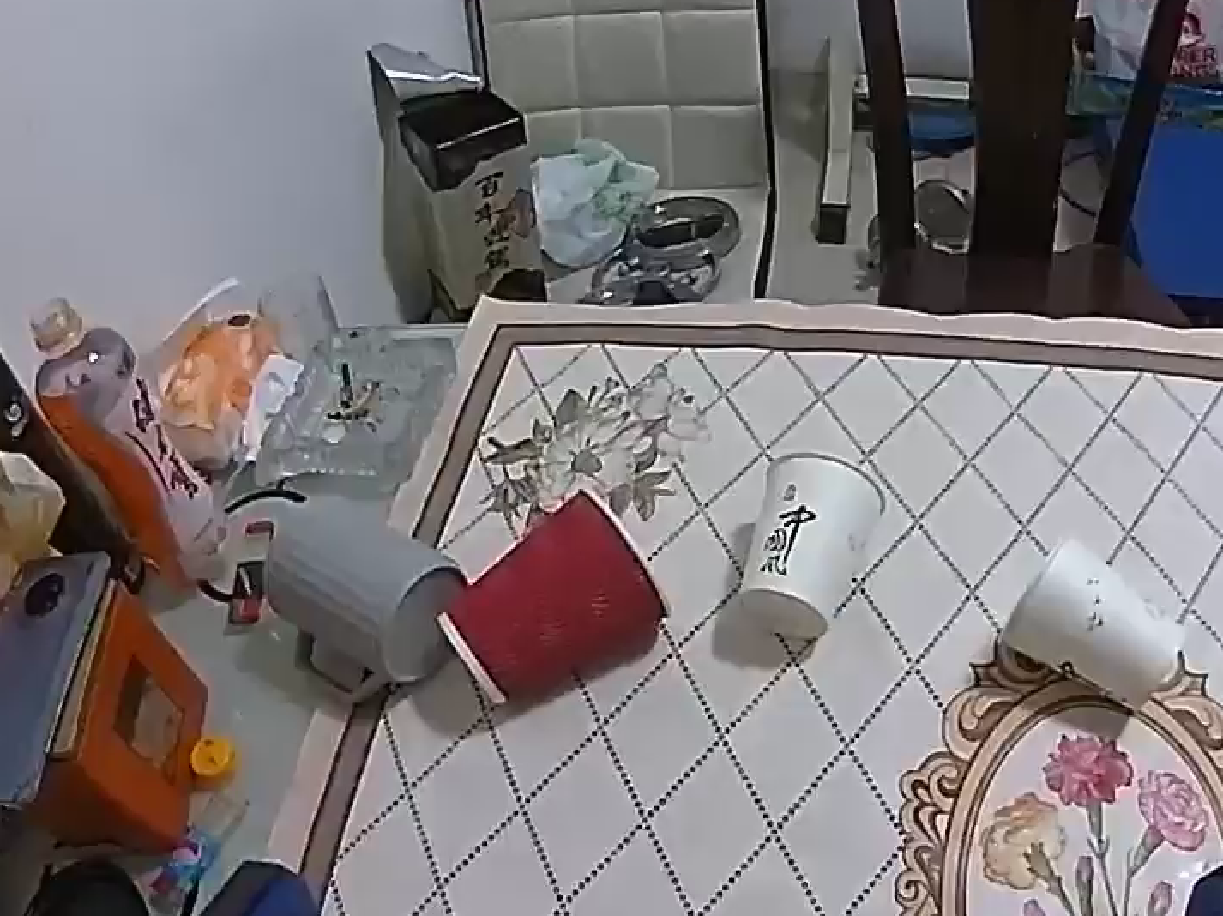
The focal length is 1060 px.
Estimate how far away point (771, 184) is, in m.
1.426
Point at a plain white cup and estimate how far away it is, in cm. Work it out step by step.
Pixel: (1083, 625)
Edges: (1073, 673), (1131, 588)
Span in the image = sqrt((1131 - 1073)**2 + (673 - 588)**2) = 103 px
Real span ~ 5.5 cm
Depth = focal length * real span / span in the image = 1060 * 5.5 / 103 = 56.6 cm
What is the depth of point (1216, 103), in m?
1.841
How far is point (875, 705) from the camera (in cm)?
57.0
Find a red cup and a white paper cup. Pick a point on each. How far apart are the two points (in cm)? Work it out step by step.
Red cup: at (568, 601), depth ~ 55.0 cm
White paper cup: at (817, 517), depth ~ 57.7 cm
Gap in the image plane ~ 14.0 cm
Depth gap = 57.7 - 55.0 = 2.7 cm
Straight-line distance = sqrt(gap in the image plane**2 + depth gap**2) = sqrt(14.0**2 + 2.7**2) = 14.3 cm
